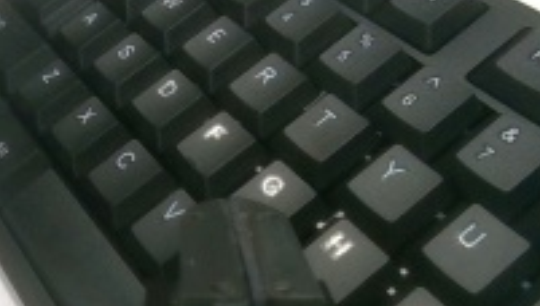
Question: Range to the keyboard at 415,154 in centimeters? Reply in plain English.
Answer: Its depth is about 12.7 centimetres.

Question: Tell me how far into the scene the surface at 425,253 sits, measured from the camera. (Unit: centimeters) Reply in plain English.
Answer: 11.1 centimetres, roughly.

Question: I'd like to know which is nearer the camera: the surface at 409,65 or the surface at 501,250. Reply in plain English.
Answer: Going with the surface at 501,250.

